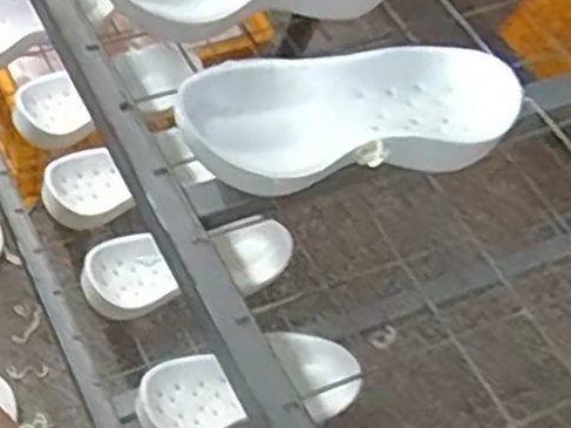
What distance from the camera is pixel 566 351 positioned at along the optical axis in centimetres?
106.7

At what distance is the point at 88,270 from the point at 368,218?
38.4 cm

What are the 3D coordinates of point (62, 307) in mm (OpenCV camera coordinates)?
(-273, 116, 1001)

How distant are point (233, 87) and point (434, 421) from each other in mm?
725

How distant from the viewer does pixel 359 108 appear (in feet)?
2.218

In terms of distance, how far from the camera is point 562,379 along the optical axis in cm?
108.2

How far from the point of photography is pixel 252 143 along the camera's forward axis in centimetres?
62.8

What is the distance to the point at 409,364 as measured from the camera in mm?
1197

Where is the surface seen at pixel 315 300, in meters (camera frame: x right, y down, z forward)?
(0.035, 0.122, 1.205)

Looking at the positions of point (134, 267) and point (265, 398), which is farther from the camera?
point (134, 267)

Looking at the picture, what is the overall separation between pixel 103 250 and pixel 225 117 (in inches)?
16.73

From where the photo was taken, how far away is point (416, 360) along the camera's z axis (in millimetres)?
1190

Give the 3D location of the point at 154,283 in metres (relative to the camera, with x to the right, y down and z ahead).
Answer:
(-0.160, 0.085, 1.015)

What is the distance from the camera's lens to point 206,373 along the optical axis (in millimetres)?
949

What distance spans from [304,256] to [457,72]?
581mm

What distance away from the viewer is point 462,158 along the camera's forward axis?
644mm

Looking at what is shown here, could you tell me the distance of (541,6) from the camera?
949 mm

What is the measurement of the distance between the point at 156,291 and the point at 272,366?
0.464 m

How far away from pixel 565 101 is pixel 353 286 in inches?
18.13
